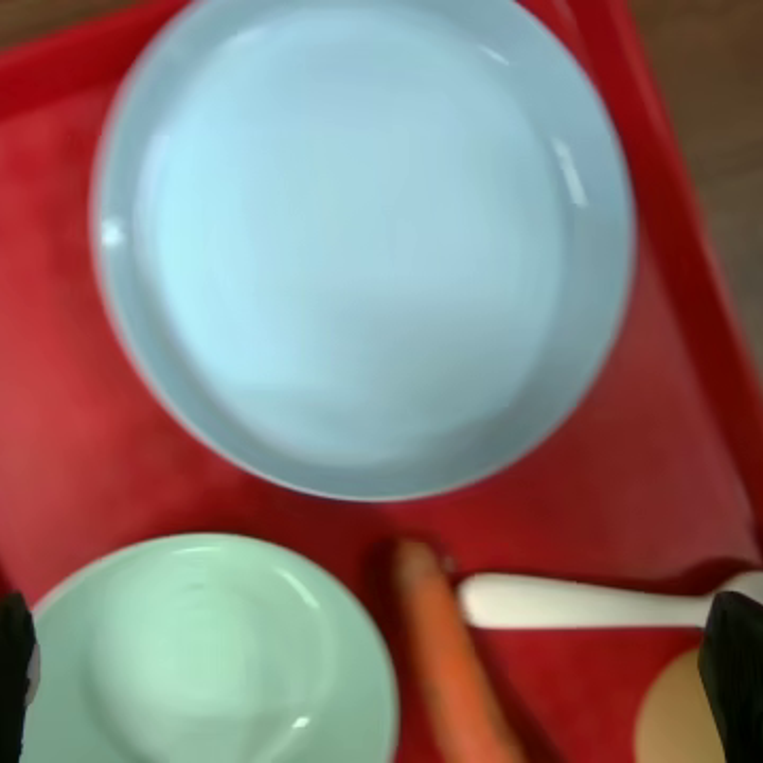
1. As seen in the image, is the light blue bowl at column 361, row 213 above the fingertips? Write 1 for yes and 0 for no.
1
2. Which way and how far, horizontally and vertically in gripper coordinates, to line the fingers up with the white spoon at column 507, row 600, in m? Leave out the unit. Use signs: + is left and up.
[-0.051, -0.117]
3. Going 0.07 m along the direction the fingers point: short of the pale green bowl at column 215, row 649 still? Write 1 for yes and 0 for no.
1
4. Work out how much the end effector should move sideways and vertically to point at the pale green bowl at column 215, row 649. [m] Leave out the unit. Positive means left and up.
[0.057, -0.124]
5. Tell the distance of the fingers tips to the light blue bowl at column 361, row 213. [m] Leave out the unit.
0.183
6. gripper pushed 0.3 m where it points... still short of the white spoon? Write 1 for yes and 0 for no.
0
